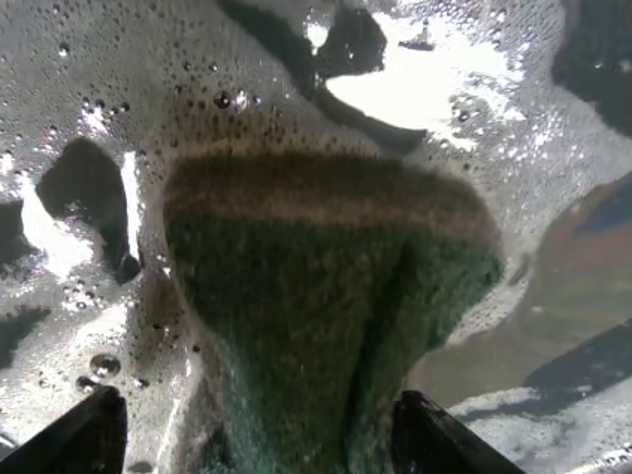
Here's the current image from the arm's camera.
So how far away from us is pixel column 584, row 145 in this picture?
Pixel column 584, row 145 sits about 9.0 cm away.
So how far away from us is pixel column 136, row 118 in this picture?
Pixel column 136, row 118 sits about 7.9 cm away.
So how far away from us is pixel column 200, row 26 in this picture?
Pixel column 200, row 26 sits about 7.4 cm away.
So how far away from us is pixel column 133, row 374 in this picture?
Pixel column 133, row 374 sits about 10.2 cm away.
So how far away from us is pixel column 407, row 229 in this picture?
Pixel column 407, row 229 sits about 9.0 cm away.
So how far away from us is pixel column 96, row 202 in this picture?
Pixel column 96, row 202 sits about 8.4 cm away.
